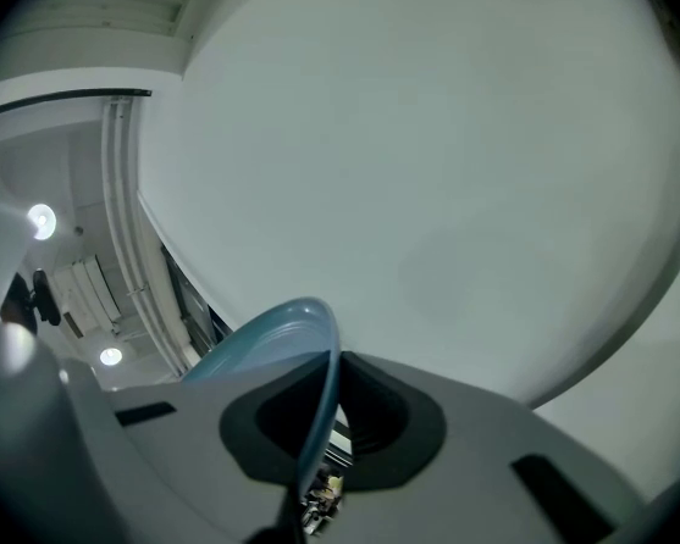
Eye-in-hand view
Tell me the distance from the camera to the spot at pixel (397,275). about 13.2 in
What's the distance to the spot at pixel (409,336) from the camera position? about 14.5 in
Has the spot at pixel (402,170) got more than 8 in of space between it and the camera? yes
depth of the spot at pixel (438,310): about 12.4 in
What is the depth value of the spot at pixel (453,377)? about 13.5 in
